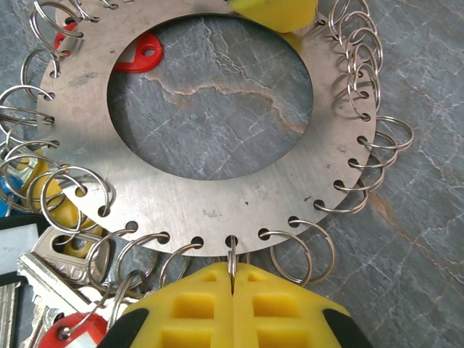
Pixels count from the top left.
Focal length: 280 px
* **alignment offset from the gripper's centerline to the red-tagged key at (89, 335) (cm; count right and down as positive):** -4.5, 1.0
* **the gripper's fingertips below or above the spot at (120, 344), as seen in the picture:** above
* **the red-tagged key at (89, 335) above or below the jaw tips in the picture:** below
